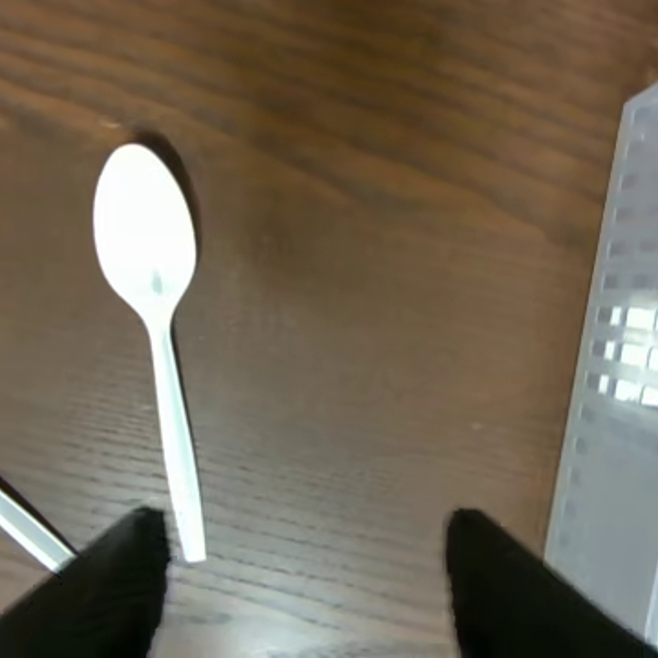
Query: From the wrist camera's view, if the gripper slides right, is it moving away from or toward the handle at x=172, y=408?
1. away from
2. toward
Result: 1.
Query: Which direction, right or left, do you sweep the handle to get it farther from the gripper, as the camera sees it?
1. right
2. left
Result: 2.
